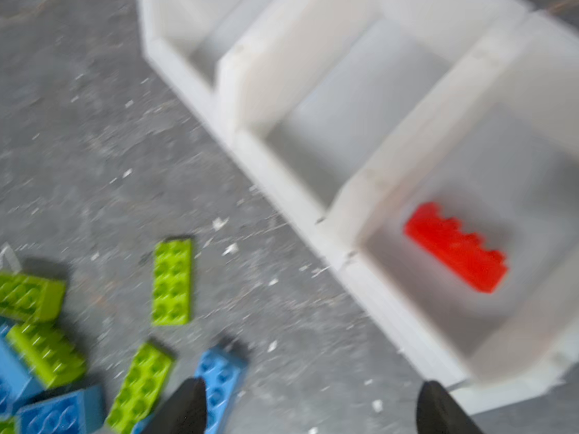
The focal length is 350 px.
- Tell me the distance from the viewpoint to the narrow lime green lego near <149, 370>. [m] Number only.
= 0.274
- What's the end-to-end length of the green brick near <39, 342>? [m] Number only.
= 0.064
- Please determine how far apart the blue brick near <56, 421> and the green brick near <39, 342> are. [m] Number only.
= 0.061
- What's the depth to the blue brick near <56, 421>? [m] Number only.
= 0.273
